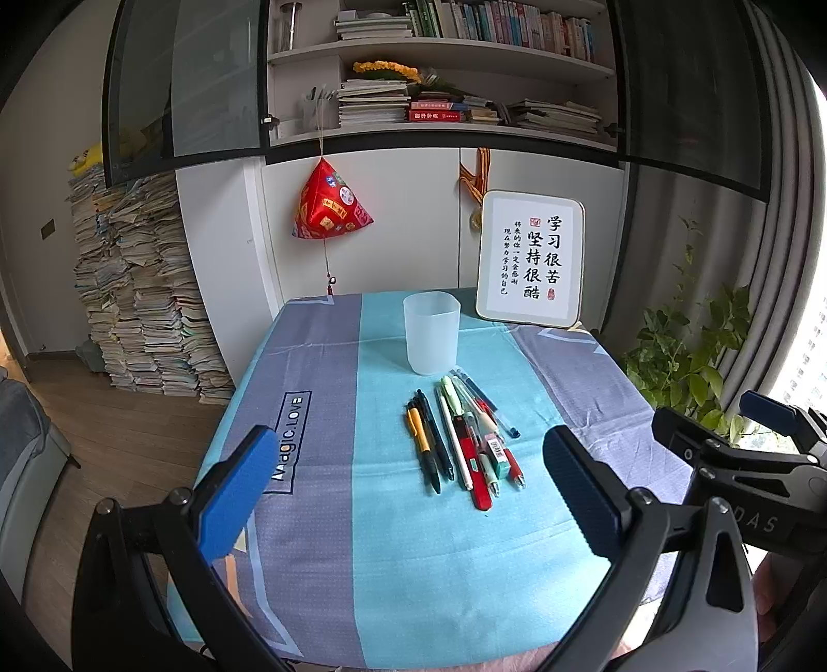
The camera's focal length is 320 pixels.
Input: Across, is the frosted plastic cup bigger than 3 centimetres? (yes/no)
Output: yes
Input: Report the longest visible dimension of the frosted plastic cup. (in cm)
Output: 11.5 centimetres
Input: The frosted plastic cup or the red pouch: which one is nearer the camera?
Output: the frosted plastic cup
